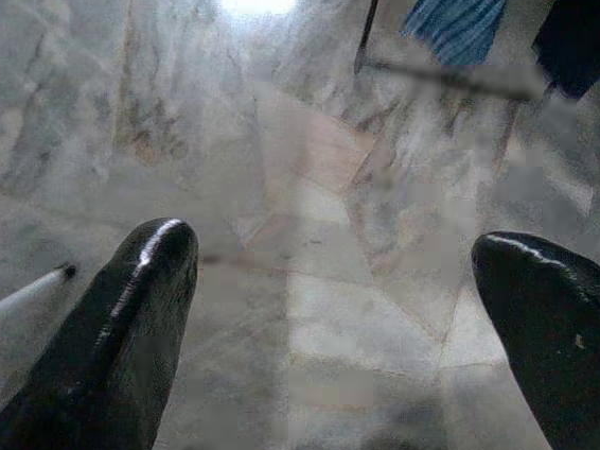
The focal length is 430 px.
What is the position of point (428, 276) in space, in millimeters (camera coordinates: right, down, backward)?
(264, 105, -868)

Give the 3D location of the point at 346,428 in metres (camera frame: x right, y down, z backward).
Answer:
(0.076, 0.331, -0.698)

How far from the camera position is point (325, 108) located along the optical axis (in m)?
1.051

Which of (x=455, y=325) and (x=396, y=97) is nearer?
(x=455, y=325)

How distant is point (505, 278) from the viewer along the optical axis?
0.088 metres

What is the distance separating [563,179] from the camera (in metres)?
1.099

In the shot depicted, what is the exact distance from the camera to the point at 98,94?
3.055 ft

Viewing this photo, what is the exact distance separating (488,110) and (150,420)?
1289 mm

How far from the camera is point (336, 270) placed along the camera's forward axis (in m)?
0.835

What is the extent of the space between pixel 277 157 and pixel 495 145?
596mm

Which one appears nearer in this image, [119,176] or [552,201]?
[119,176]

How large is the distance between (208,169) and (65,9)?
1.925 feet

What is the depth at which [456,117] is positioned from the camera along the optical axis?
1.137 m

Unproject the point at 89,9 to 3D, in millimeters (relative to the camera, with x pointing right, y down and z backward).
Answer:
(-526, -540, -1064)

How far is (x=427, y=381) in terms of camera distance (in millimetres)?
764

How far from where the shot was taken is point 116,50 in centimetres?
100.8

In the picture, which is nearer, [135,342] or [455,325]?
[135,342]

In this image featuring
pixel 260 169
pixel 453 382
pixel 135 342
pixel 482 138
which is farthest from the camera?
pixel 482 138

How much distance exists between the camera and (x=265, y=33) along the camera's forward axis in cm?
115.4

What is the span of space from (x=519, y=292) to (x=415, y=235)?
0.853 m

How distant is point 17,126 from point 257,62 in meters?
0.556

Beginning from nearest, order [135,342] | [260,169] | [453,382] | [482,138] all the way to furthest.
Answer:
[135,342] → [453,382] → [260,169] → [482,138]

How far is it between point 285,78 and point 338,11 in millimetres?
370
